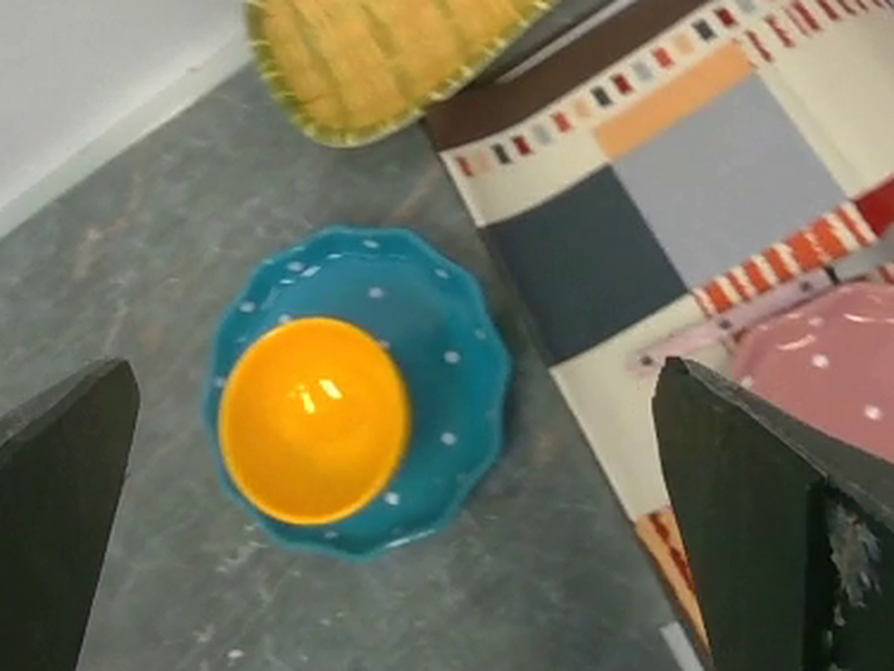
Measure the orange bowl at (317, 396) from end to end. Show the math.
Real size ≈ 11.2 cm
Edges: (231, 475), (394, 367)
Size in pixels = √((394 − 231)² + (475 − 367)²) = 196 px
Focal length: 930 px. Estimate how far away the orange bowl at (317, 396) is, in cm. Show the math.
Depth = focal length × real size ÷ size in pixels = 930 × 11.2 ÷ 196 = 53.1 cm
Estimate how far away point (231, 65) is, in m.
0.67
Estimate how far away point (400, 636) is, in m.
0.54
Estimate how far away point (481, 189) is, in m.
0.56
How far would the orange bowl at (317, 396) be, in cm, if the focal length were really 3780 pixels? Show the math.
Depth = focal length × real size ÷ size in pixels = 3780 × 11.2 ÷ 196 = 216.0 cm
